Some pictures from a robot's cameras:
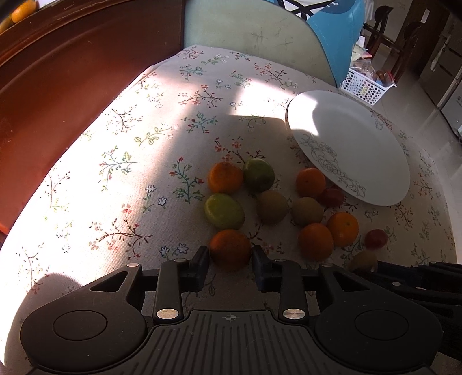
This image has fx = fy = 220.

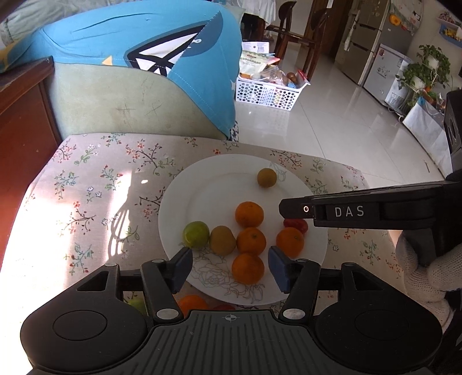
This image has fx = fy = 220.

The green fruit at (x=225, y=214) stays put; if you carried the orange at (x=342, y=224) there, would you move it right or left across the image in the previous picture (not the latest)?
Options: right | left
left

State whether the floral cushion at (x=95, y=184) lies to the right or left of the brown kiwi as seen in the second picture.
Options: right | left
left

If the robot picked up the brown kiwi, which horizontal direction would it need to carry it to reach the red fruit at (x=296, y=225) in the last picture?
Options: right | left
right

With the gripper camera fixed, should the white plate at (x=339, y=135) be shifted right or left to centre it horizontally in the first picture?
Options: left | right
left

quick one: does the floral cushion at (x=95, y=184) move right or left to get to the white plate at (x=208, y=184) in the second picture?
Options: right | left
right

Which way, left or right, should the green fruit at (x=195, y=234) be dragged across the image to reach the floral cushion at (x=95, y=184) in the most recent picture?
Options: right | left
left

